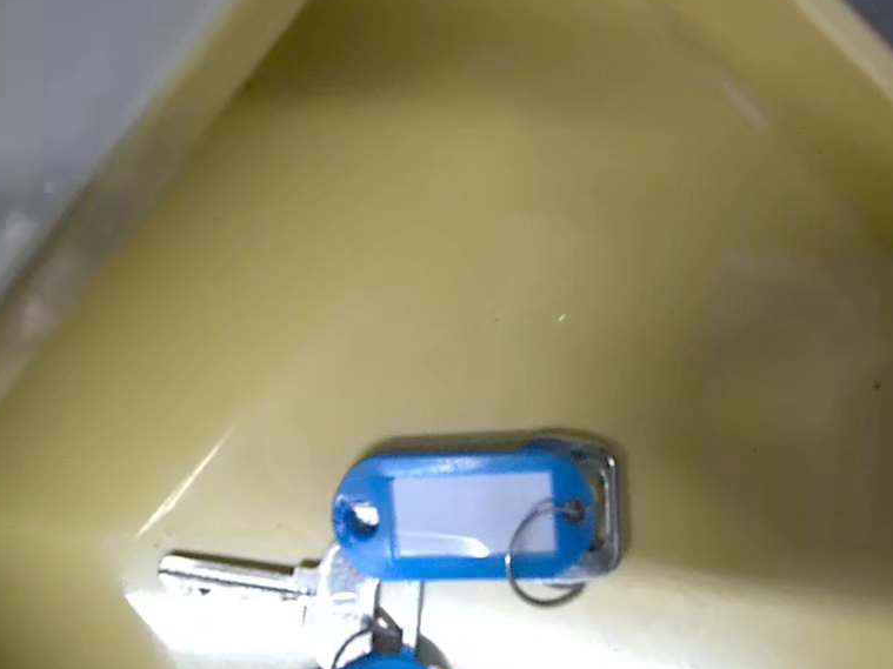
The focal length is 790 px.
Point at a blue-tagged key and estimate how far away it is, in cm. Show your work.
Position in the image: (441, 514)
Opposite edges: (333, 508), (619, 508)
Apparent size = 619 - 333 = 286 px
Physical size ≈ 5.4 cm
Depth = focal length * physical size / apparent size = 790 * 5.4 / 286 = 14.9 cm
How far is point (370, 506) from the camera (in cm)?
14.9
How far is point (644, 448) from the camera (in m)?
0.146
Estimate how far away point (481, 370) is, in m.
0.150
